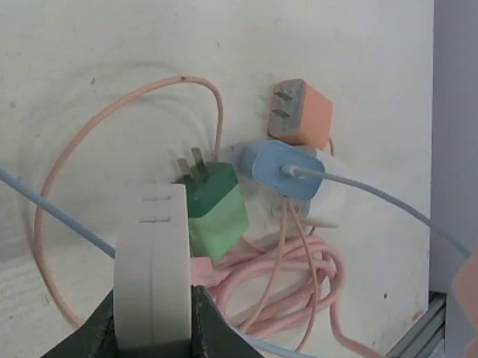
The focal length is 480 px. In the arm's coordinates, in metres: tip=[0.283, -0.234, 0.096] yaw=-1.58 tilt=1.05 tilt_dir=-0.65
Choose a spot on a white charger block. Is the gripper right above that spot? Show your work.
White charger block: pixel (321, 211)
Going straight down, the gripper lands at: (22, 257)
Error right in the image ≈ 0.220 m
Error up in the image ≈ 0.011 m
Image right, in the arm's axes = (cos(yaw), sin(yaw)) = (cos(-1.58), sin(-1.58)) = (-0.009, -1.000)
Image up, in the arm's axes = (-sin(yaw), cos(yaw)) = (1.000, -0.009)
Move = error right × image right + error up × image up = 0.220 × (-0.009, -1.000) + 0.011 × (1.000, -0.009) = (0.009, -0.220) m
Goal = tip + move = (0.283, -0.234) + (0.009, -0.220) = (0.292, -0.454) m
Length of the move = √(0.009² + (-0.220)²) = 0.220 m
Lined up (within 0.02 m)? 0.220 ≥ 0.02, so no
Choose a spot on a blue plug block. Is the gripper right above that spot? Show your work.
Blue plug block: pixel (263, 158)
Going straight down, the gripper lands at: (22, 257)
Error right in the image ≈ 0.149 m
Error up in the image ≈ 0.046 m
Image right, in the arm's axes = (cos(yaw), sin(yaw)) = (cos(-1.58), sin(-1.58)) = (-0.009, -1.000)
Image up, in the arm's axes = (-sin(yaw), cos(yaw)) = (1.000, -0.009)
Move = error right × image right + error up × image up = 0.149 × (-0.009, -1.000) + 0.046 × (1.000, -0.009) = (0.045, -0.149) m
Goal = tip + move = (0.283, -0.234) + (0.045, -0.149) = (0.328, -0.383) m
Length of the move = √(0.045² + (-0.149)²) = 0.156 m
Lined up (within 0.02 m)? 0.156 ≥ 0.02, so no
